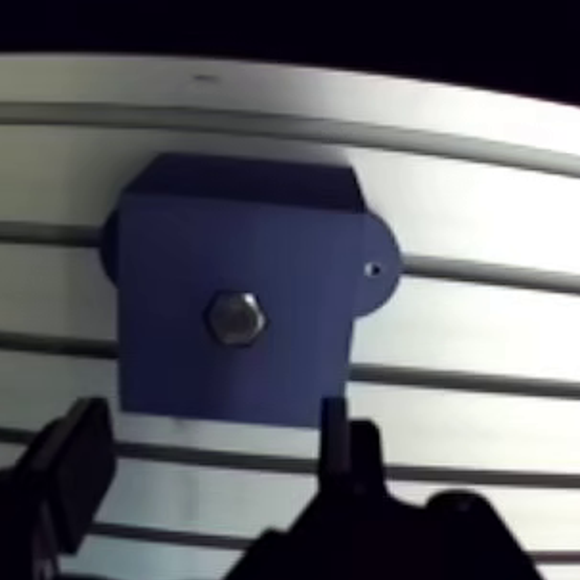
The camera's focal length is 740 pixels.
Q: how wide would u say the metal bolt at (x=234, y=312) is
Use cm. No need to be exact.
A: 2
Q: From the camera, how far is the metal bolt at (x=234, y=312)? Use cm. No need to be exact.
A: 22
